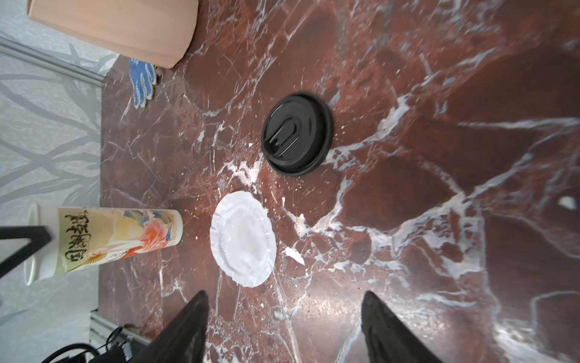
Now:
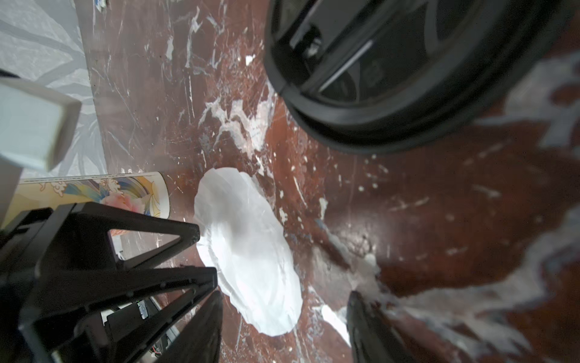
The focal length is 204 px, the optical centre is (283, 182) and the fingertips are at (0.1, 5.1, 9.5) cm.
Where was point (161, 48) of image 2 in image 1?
[194, 135]
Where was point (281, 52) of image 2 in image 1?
[266, 144]
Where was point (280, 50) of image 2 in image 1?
[266, 143]
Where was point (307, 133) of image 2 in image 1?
[276, 171]
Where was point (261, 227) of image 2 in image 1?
[255, 219]
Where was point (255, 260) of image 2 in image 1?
[251, 240]
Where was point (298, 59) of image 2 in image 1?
[272, 146]
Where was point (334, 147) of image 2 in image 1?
[285, 174]
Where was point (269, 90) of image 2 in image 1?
[260, 156]
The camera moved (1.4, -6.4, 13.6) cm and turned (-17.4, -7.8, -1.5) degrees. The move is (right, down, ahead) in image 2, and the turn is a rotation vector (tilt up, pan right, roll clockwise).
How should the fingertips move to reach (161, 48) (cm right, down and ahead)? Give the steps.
In image 1: (194, 135)
Lens distortion: small
Without the rotation = (194, 135) rotated by (17.4, 7.8, 1.5) degrees = (219, 65)
Parallax in x = 219 − 161 = 58 px
Pixels from centre = 219 − 283 = -64 px
Depth = (focal length × move right − pixels from centre × move ahead) ÷ parallax = (204 × 1.4 − (-64) × 13.6) ÷ 58 = (285.6 − (-870.4)) ÷ 58 = 1156 ÷ 58 = 19.9 cm
Right of the camera ≈ -11.9 cm
Down from the camera ≈ -12.1 cm
Offset = (right, down, depth) − fingertips = (-11.9, -12.1, 19.9) − (0.1, 5.1, 9.5) = (-12.0, -17.2, 10.4) cm
Between the fingers? no
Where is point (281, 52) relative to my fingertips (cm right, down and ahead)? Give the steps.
In image 1: (266, 144)
Lens distortion: small
Without the rotation = (266, 144) rotated by (17.4, 7.8, 1.5) degrees = (296, 74)
Parallax in y = 74 − 52 = 22 px
Pixels from centre = 74 − 182 = -108 px
Depth = (focal length × move down − pixels from centre × move ahead) ÷ parallax = (204 × (-6.4) − (-108) × 13.6) ÷ 22 = (-1305.6 − (-1468.8)) ÷ 22 = 163.2 ÷ 22 = 7.4 cm
Right of the camera ≈ -0.1 cm
Down from the camera ≈ -4.4 cm
Offset = (right, down, depth) − fingertips = (-0.1, -4.4, 7.4) − (0.1, 5.1, 9.5) = (-0.2, -9.5, -2.1) cm
Between the fingers? no
